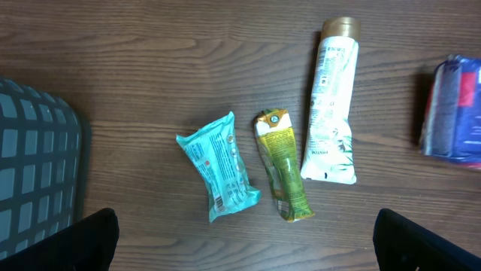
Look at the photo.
Assuming the gripper stays put, which way should the pale green plastic wipes pack be moved to align with it? Answer left or right. -> right
Should the grey basket located at (40, 124) be moved right in order to line up with the stationary gripper? (yes/no) -> yes
